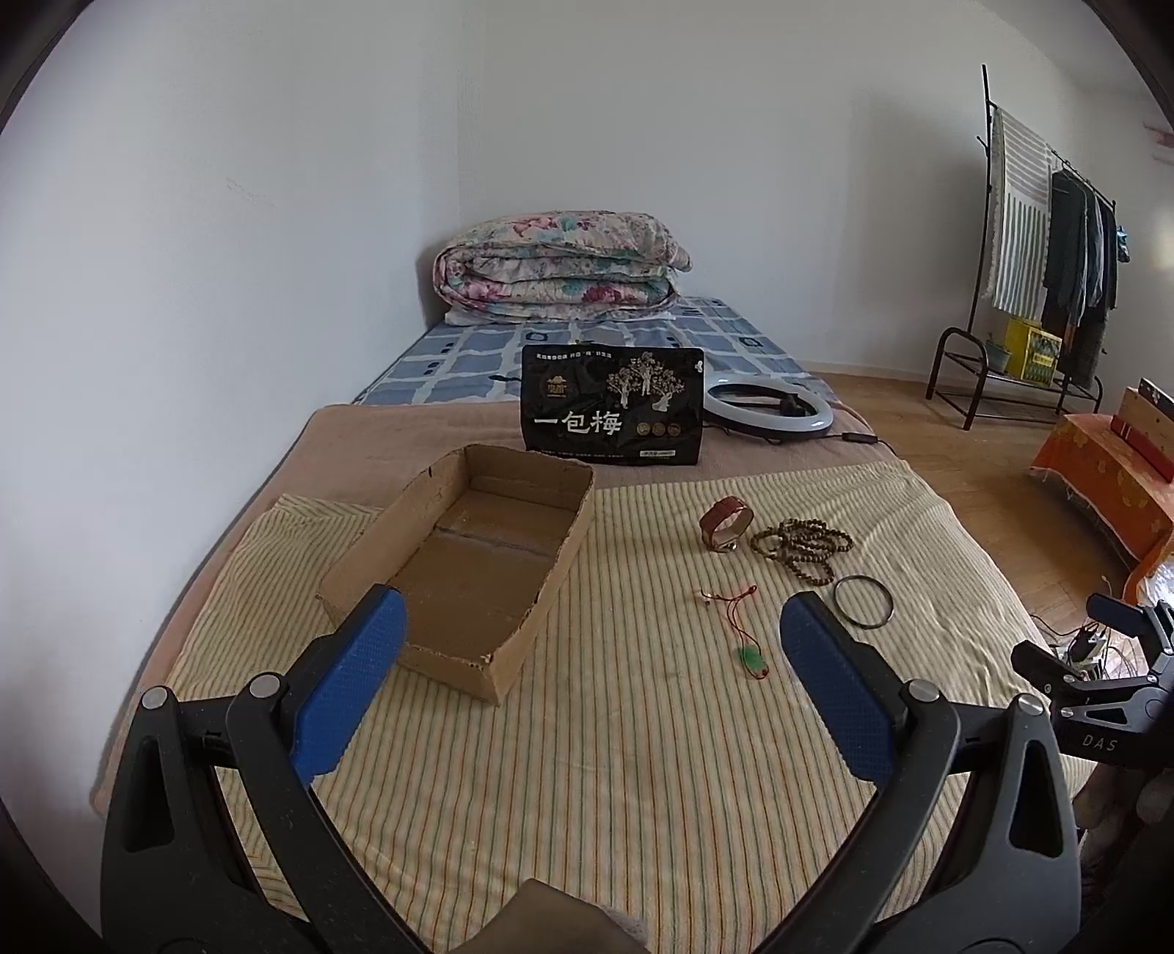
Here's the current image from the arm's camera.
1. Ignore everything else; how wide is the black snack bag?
5.9 in.
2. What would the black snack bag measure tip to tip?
9.2 in.
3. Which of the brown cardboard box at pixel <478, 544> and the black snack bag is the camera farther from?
The black snack bag.
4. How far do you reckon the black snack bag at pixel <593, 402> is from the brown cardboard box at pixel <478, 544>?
9.4 in.
